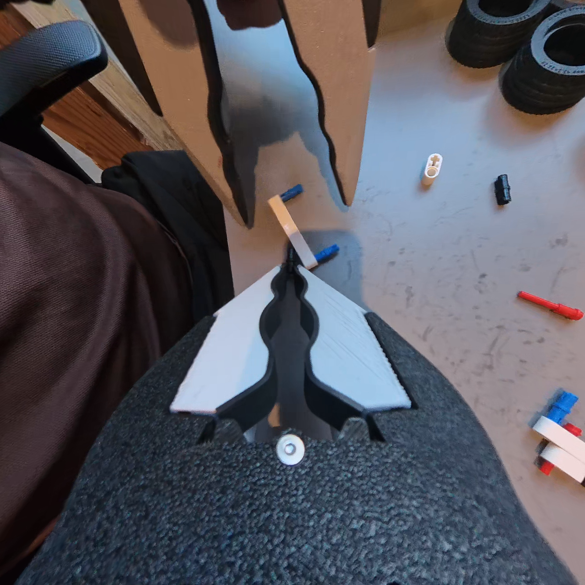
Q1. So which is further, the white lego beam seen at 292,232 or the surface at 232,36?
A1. the surface at 232,36

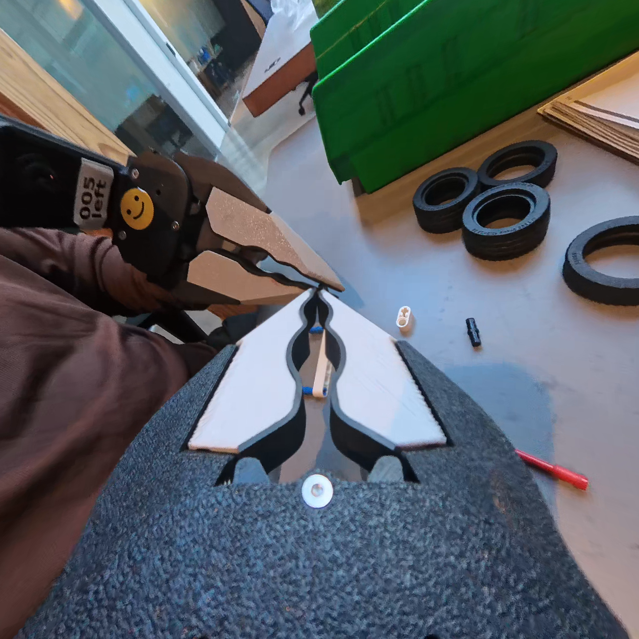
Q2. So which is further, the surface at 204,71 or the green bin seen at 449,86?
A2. the surface at 204,71

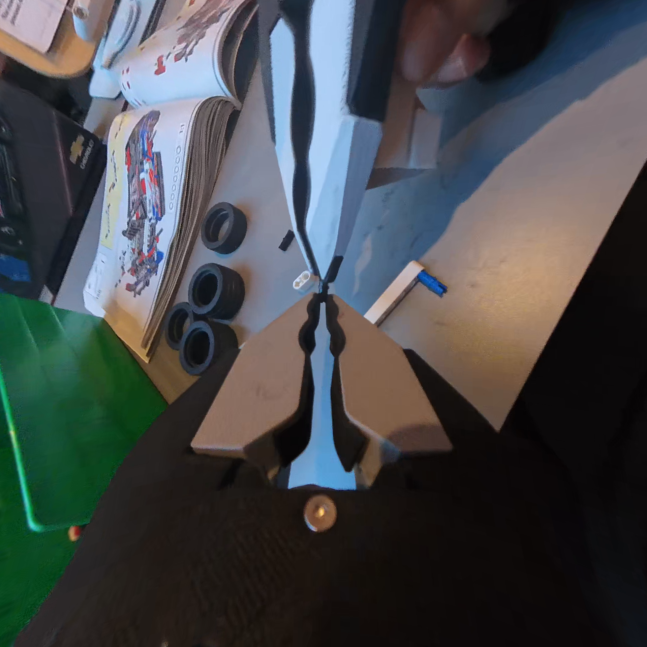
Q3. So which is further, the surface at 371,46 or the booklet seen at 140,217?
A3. the booklet seen at 140,217

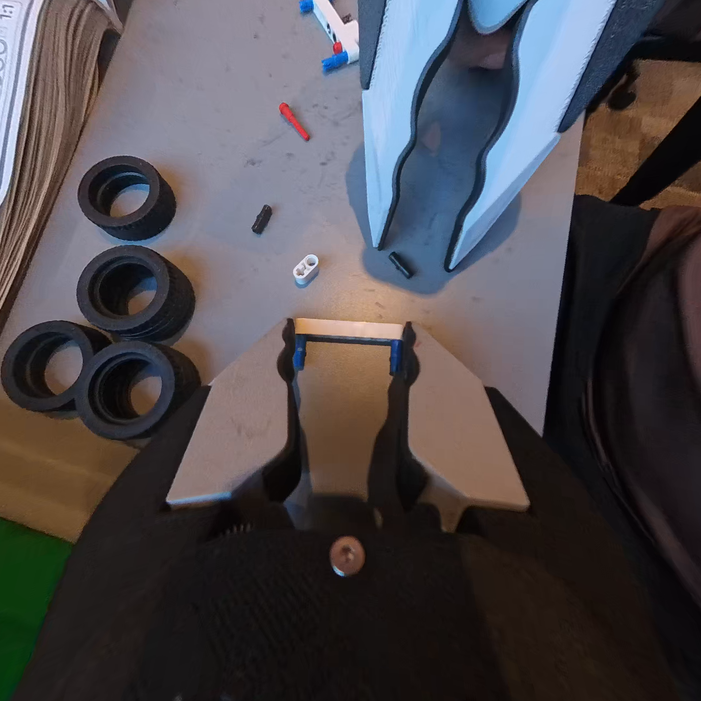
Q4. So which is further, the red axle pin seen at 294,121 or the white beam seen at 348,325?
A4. the red axle pin

